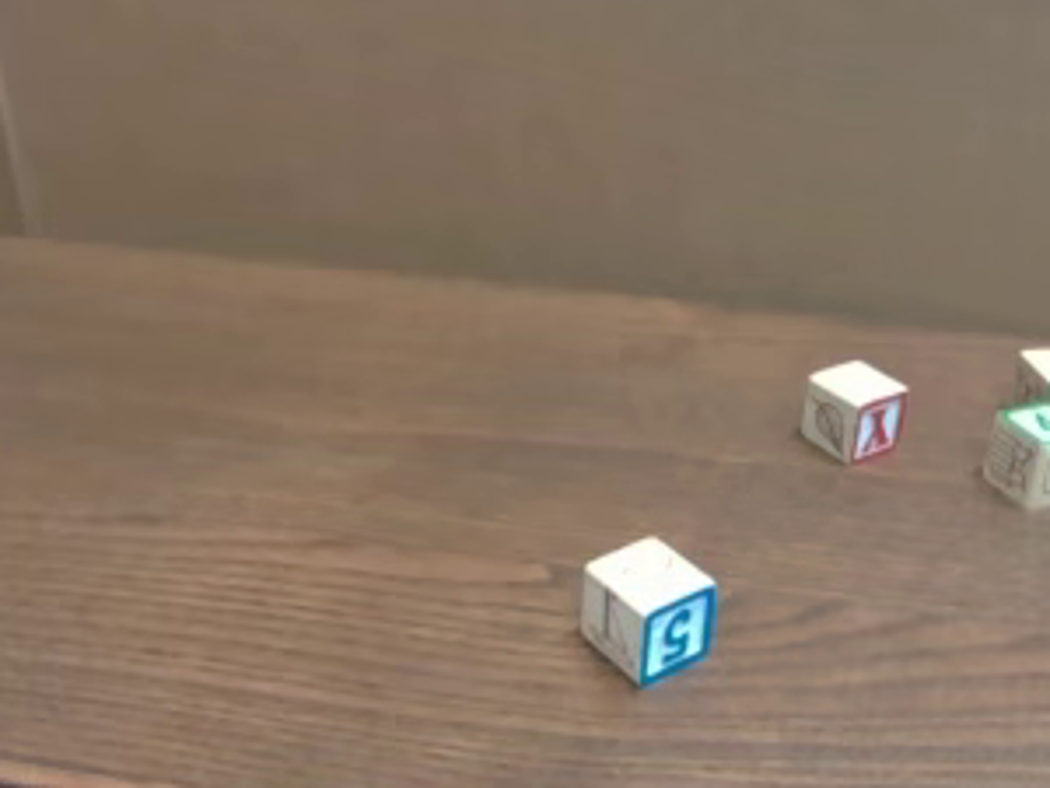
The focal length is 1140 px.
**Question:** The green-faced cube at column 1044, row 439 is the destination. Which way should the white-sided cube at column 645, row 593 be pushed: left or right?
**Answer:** Right.

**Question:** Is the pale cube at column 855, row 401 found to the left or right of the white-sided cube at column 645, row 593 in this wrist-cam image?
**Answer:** Right.

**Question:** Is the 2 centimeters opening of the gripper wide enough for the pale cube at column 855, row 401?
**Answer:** No.

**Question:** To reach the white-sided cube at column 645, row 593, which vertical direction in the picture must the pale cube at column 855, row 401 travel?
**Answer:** Down.

